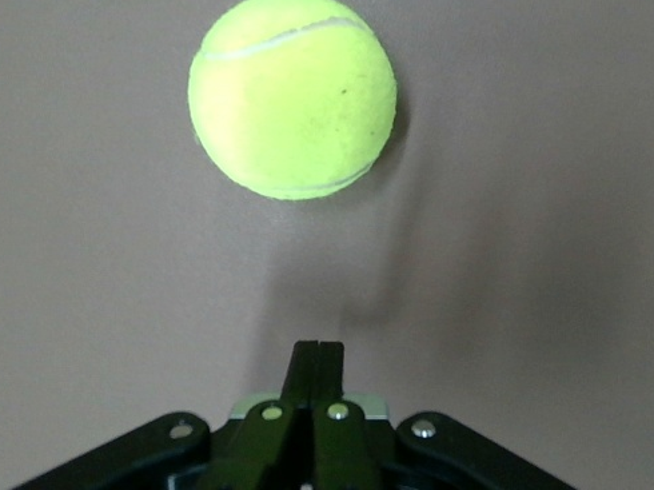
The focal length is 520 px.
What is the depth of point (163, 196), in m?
0.210
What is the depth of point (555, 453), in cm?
20.5
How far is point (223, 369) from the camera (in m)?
0.212
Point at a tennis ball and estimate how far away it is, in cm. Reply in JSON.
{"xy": [294, 83], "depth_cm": 14.6}
